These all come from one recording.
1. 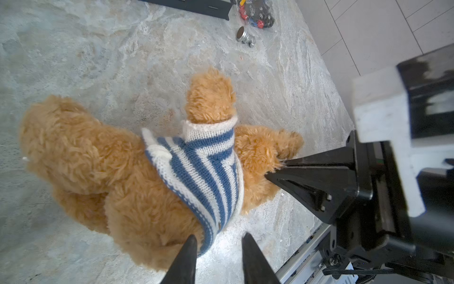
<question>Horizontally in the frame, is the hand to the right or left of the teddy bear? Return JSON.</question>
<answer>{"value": "right"}</answer>
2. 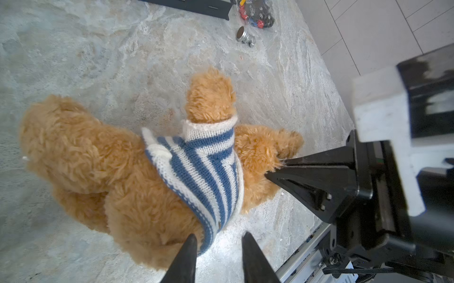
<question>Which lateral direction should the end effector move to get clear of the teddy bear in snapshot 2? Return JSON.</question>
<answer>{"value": "right"}</answer>
